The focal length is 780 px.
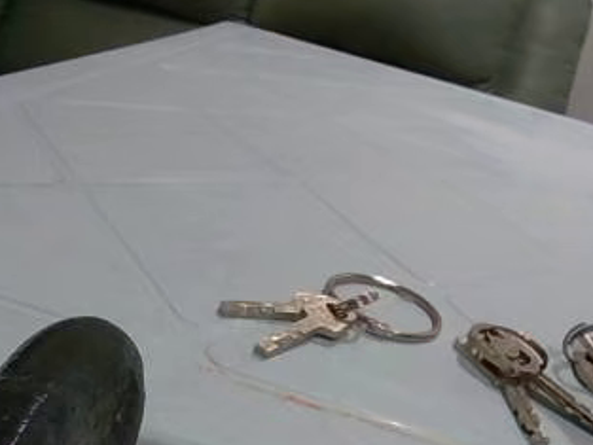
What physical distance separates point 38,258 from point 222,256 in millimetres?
64

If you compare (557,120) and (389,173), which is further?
(557,120)

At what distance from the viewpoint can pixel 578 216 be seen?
18.43 inches

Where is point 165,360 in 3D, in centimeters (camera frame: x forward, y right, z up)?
(20.4, -3.4, -3.7)

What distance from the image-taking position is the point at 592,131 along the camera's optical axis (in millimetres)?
762

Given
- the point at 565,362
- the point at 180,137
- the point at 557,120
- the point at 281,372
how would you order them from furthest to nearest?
the point at 557,120
the point at 180,137
the point at 565,362
the point at 281,372

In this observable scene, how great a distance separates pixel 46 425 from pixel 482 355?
0.199 meters

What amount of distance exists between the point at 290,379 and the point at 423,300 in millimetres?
88

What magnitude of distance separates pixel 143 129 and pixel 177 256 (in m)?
0.159

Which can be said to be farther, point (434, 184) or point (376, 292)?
point (434, 184)

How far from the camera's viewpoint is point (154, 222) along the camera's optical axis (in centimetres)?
29.3

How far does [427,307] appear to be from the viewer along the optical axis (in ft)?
0.911

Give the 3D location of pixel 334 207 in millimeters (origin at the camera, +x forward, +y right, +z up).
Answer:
(371, 19, 6)

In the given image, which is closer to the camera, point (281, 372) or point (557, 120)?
point (281, 372)

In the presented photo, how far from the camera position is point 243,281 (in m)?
0.262

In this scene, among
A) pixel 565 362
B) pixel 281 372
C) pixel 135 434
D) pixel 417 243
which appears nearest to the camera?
pixel 135 434

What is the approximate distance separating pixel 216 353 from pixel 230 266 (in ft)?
0.200

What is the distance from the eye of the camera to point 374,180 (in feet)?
1.420

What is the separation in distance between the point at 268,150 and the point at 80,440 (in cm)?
36.4

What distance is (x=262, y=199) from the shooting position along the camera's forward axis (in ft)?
1.155

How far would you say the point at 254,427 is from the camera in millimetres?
187

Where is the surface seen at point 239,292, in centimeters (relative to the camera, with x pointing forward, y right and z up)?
(25.3, -1.8, -2.4)

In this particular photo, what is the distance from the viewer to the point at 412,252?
335 millimetres
